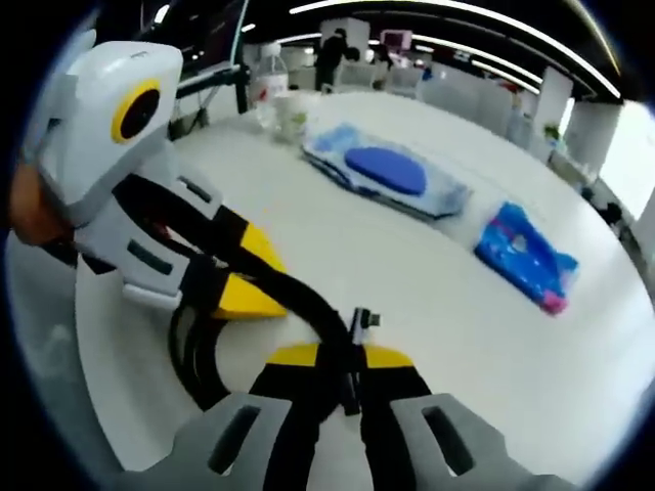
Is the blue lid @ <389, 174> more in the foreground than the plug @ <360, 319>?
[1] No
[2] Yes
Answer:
[1]
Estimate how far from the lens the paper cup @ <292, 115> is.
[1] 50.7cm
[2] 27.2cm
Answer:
[2]
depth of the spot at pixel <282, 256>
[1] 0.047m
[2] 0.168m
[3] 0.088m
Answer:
[2]
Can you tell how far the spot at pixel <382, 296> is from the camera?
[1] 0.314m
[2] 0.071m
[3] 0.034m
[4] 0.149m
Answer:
[4]
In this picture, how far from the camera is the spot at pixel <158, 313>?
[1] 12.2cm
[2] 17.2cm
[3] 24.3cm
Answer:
[1]
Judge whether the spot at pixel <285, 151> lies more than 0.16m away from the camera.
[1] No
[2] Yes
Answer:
[2]
